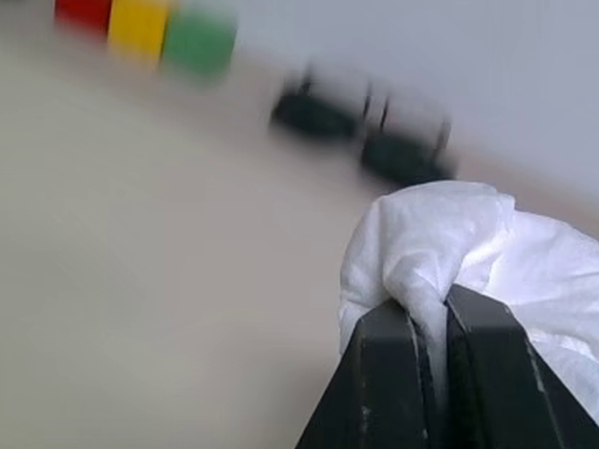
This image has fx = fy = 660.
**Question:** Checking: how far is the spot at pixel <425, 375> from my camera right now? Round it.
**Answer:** The spot at pixel <425, 375> sits about 7 centimetres away.

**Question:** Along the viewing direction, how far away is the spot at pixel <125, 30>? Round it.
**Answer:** Roughly 52 centimetres from the viewpoint.

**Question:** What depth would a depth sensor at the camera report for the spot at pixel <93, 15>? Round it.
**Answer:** Its depth is about 52 centimetres.

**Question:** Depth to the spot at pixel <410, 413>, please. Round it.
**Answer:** Around 6 centimetres.

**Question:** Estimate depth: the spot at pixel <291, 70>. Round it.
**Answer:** 60 centimetres.

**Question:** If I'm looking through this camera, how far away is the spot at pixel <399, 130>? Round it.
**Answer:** 55 centimetres or so.

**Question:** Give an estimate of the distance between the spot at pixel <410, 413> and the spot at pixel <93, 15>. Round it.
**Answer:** It's about 51 centimetres.

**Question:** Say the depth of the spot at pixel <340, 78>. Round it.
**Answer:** Approximately 58 centimetres.

